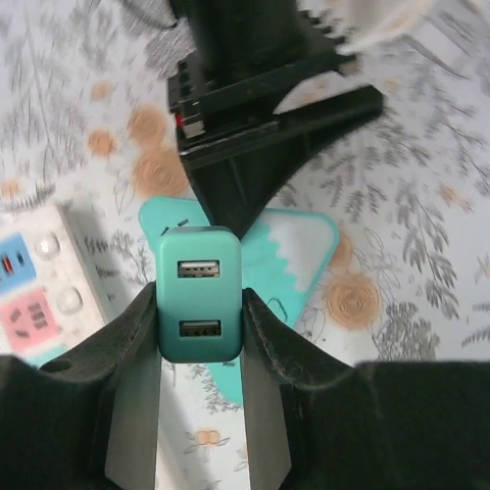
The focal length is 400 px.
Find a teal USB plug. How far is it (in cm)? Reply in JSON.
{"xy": [198, 259], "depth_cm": 11.9}
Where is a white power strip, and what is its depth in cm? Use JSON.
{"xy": [44, 300], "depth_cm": 27.3}
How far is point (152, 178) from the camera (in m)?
0.32
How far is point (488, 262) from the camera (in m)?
0.30
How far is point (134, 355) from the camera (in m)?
0.08
